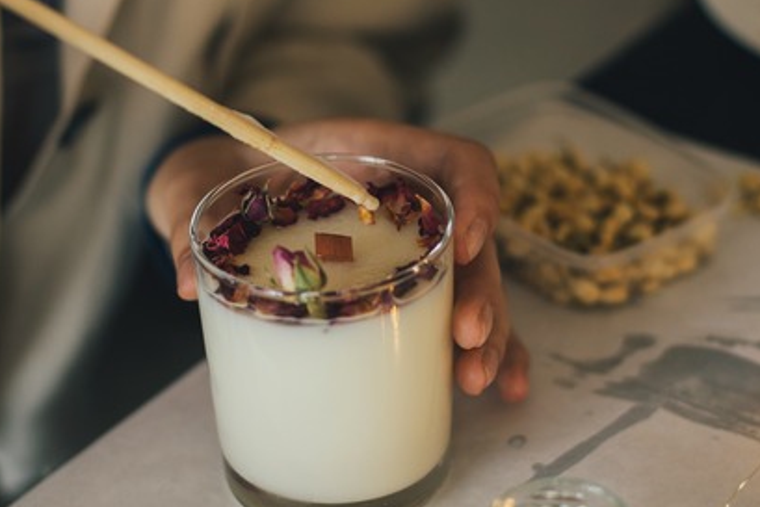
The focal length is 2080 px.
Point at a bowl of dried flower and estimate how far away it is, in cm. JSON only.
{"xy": [593, 197], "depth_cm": 80.2}
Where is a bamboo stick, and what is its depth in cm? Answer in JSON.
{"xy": [177, 90], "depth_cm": 62.1}
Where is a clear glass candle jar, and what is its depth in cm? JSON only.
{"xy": [329, 348], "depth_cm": 63.7}
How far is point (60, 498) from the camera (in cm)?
70.2
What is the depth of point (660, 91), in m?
0.908
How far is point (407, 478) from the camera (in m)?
0.673
